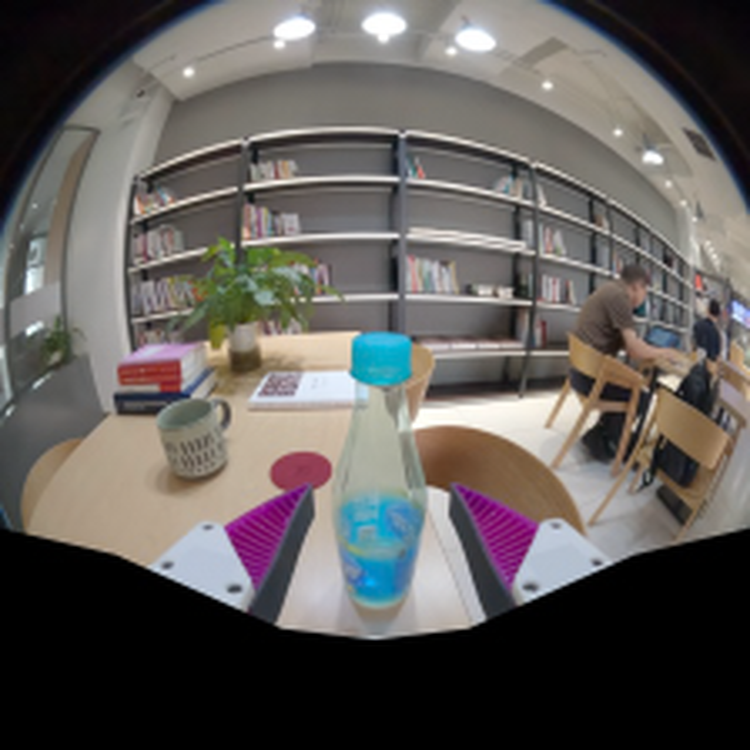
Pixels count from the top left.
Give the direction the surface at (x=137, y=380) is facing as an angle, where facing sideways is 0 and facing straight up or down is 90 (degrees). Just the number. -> 10
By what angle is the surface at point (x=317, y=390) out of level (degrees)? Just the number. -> 2
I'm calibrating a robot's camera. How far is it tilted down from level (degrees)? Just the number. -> 21
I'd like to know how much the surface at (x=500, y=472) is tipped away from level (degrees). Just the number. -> 72
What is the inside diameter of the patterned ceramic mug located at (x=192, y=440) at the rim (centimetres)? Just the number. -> 9
